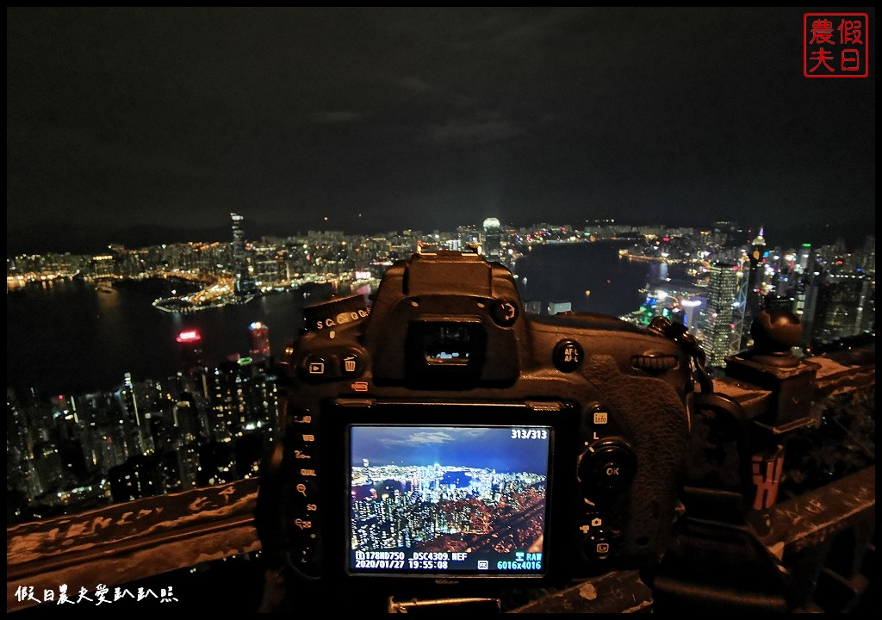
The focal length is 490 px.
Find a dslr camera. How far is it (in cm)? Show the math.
Pixel: (468, 442)
Opposite edges: (263, 467), (686, 417)
Span in the image = sqrt((686 - 263)^2 + (467 - 417)^2) = 426 px
Physical span: about 14.0 cm
Depth = focal length * physical span / span in the image = 490 * 14.0 / 426 = 16.1 cm
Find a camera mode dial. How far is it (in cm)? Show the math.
Pixel: (336, 313)
Opposite edges: (303, 321), (369, 306)
Span in the image = sqrt((369 - 303)^2 + (321 - 306)^2) = 68 px
Physical span: about 2.3 cm
Depth = focal length * physical span / span in the image = 490 * 2.3 / 68 = 16.6 cm
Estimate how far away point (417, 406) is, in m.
0.156
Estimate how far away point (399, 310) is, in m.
0.154
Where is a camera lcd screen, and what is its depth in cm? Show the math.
Pixel: (448, 499)
Opposite edges: (351, 499), (545, 499)
Span in the image = 545 - 351 = 194 px
Physical span: about 6.5 cm
Depth = focal length * physical span / span in the image = 490 * 6.5 / 194 = 16.4 cm
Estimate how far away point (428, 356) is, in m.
0.158
